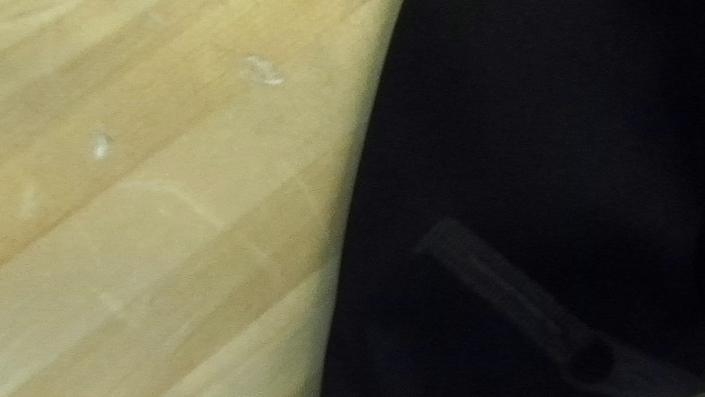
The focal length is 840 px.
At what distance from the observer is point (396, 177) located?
225 millimetres

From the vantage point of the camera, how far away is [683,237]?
7.51 inches

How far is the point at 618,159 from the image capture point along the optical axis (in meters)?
0.195

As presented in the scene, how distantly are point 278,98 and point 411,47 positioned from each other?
1.54 inches

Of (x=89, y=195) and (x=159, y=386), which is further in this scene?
(x=159, y=386)

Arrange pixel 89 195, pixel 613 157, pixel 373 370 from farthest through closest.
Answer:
pixel 373 370 > pixel 89 195 > pixel 613 157

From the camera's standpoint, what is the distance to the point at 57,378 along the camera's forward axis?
22.6 centimetres

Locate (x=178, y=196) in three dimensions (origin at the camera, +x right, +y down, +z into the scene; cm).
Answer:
(-4.5, 0.0, 22.7)

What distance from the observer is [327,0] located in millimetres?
229

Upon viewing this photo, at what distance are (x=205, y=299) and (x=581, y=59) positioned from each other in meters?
0.120

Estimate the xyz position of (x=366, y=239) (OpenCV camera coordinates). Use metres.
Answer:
(0.004, 0.011, 0.232)

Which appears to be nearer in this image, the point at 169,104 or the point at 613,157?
the point at 613,157

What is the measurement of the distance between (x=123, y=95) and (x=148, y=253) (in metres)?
0.042

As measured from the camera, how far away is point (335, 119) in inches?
9.46

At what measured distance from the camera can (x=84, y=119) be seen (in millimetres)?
211

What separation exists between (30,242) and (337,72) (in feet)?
0.291

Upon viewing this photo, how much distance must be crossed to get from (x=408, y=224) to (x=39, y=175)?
90 millimetres

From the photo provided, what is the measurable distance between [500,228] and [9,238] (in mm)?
118

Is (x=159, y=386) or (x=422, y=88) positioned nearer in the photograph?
(x=422, y=88)

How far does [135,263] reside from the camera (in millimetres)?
227

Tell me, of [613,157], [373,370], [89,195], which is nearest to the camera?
[613,157]

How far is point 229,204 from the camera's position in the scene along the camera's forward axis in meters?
0.234

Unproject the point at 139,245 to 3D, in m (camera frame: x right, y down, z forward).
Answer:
(-0.054, 0.012, 0.226)
